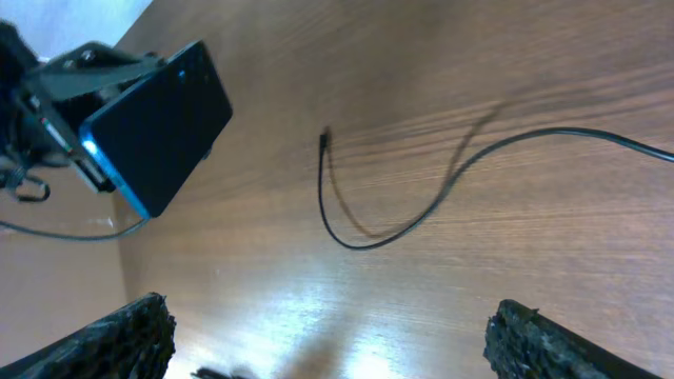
[request] Estimate, in the real 3D scene, the distance from the point at (497,116) to the point at (273,268). (Unit: cm)
[reply] ~35.7 centimetres
[request] Tell me how far it is between the point at (289,116) and the point at (515,247). (Unit: cm)
[reply] About 30.9 centimetres, straight-line.
[request] Measured from the camera, is the point at (360,320) farther than the point at (651,58)?
[reply] yes
